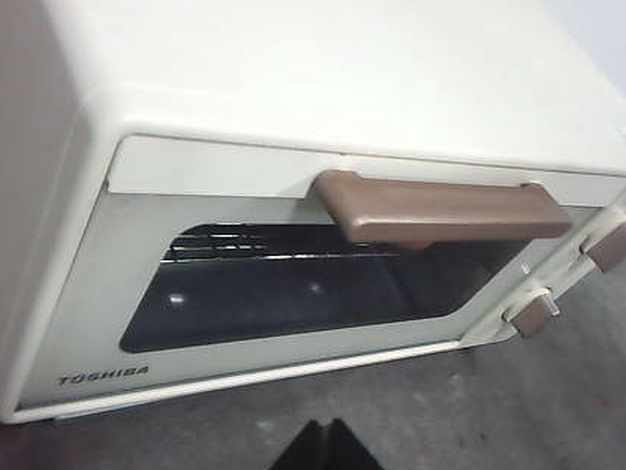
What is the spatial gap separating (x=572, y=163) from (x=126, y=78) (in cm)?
21.4

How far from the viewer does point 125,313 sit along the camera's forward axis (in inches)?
10.56

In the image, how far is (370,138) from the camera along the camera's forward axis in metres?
0.243

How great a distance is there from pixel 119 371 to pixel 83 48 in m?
0.155

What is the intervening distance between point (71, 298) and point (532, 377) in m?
0.408

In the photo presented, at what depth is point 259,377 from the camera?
1.226 feet

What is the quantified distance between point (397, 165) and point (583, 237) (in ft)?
0.662

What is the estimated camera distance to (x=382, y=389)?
45.4 cm

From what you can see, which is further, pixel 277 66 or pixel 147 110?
pixel 277 66

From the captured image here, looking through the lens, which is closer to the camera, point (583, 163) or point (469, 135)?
point (469, 135)

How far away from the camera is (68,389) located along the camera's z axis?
298 millimetres

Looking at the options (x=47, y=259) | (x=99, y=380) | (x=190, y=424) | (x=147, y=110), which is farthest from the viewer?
(x=190, y=424)

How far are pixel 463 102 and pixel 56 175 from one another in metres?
0.175

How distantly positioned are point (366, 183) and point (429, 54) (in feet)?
0.347

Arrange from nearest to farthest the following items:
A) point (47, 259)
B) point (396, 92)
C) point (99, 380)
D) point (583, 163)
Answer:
point (47, 259), point (396, 92), point (99, 380), point (583, 163)

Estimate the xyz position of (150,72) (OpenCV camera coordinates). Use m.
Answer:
(-0.048, -0.048, 0.205)

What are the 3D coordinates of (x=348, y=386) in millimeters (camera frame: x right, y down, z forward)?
(23, 100, 442)

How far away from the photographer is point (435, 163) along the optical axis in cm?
26.7

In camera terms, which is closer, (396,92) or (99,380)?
(396,92)

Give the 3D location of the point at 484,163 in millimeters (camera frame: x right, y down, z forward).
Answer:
(71, -30, 284)

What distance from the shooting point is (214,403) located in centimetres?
38.4

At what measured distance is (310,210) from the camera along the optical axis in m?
0.260

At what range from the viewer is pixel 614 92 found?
428mm
